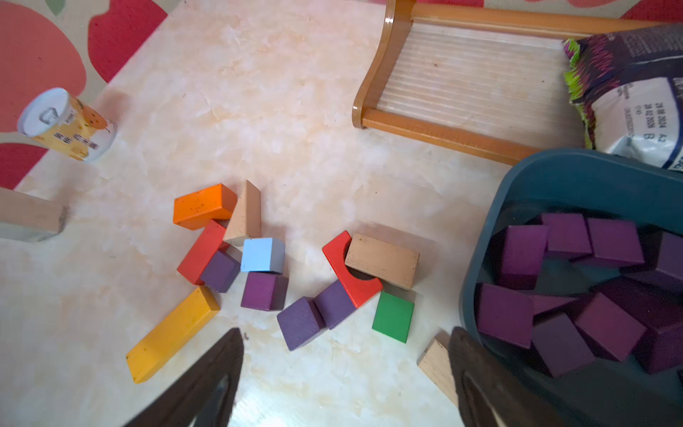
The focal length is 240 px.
Does the green cube at x=392, y=316 measure less than 0.01 m from side to side?
A. Yes
B. No
B. No

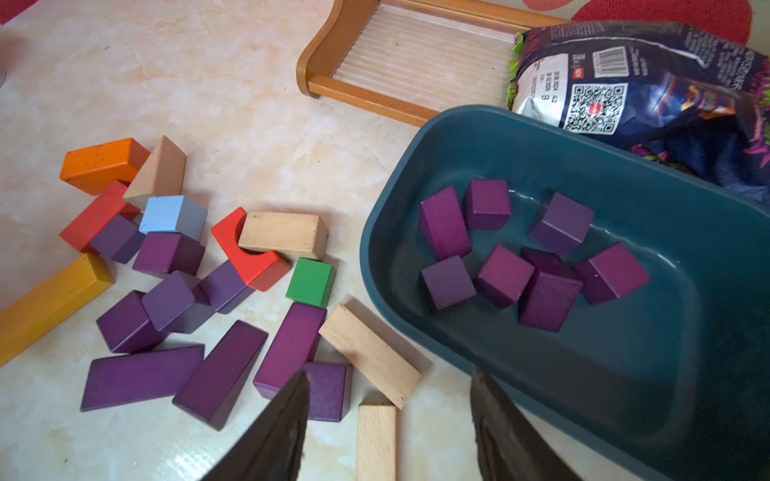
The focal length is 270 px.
Does the green block measure less than 0.02 m from side to side?
A. Yes
B. No
B. No

